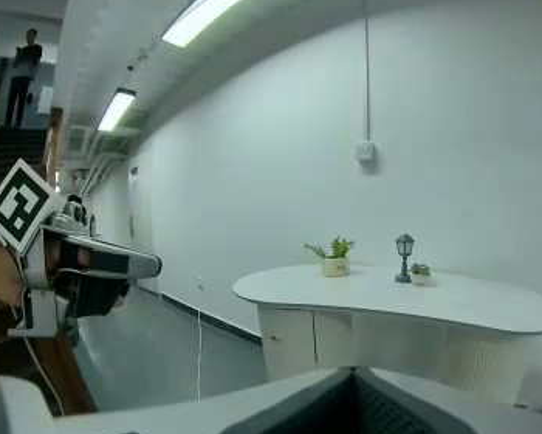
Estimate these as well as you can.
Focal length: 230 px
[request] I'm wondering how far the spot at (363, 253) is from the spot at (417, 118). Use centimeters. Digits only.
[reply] 79.4
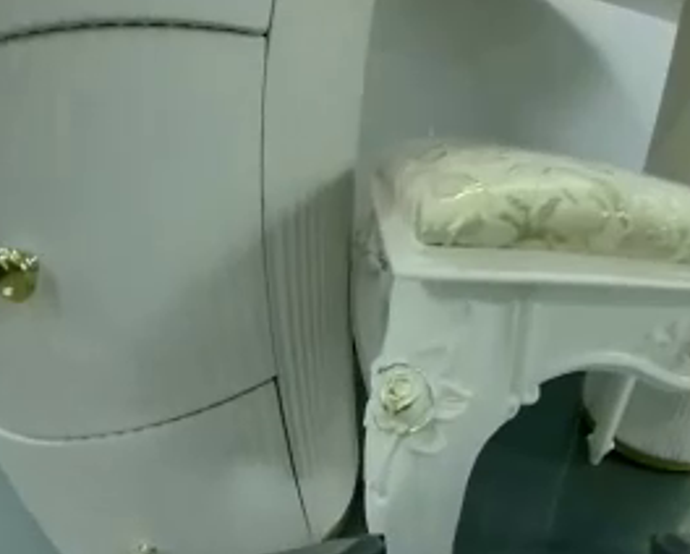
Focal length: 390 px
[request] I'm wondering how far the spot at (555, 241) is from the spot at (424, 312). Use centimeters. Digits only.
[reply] 5.7
